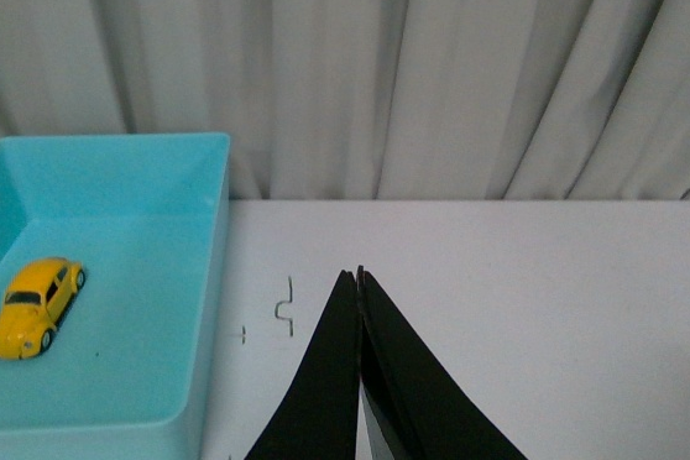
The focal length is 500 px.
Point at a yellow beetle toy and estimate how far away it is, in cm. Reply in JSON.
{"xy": [34, 307], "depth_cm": 39.7}
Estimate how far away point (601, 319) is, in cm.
44.7
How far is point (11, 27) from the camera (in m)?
0.469
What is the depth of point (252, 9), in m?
0.470
